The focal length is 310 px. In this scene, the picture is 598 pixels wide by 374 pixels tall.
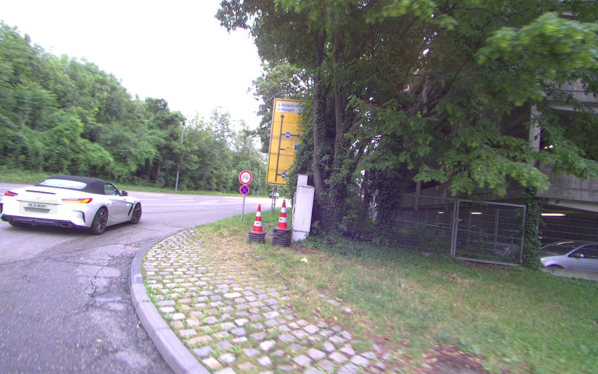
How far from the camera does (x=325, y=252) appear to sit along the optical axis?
794cm

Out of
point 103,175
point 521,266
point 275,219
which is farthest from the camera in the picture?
point 103,175

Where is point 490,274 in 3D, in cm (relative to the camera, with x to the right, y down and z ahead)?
(487, 195, 789)

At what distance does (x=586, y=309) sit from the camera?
17.8ft

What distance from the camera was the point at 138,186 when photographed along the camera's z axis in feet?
114

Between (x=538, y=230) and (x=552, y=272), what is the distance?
1.19 m

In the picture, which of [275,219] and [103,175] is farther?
[103,175]

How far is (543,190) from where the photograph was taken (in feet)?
13.7

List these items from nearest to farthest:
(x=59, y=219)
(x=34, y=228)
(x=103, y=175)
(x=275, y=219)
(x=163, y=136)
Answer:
(x=59, y=219)
(x=34, y=228)
(x=275, y=219)
(x=103, y=175)
(x=163, y=136)

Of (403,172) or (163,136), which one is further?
(163,136)

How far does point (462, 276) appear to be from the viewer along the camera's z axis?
23.4 feet

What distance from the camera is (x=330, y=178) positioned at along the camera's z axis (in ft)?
36.5

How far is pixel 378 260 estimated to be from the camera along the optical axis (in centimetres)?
795

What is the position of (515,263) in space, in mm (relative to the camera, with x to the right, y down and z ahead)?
(6570, 1990, 9365)

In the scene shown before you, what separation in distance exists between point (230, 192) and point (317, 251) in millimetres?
56277

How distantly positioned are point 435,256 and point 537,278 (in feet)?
8.14

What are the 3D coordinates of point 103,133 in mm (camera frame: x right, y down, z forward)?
(-19824, -5987, 30956)

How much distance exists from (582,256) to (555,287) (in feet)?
11.8

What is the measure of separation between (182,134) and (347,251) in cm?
3740

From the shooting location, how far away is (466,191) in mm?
4834

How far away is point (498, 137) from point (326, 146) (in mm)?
5763

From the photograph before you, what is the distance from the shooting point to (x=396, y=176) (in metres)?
9.54

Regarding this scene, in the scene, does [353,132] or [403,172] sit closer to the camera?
[353,132]
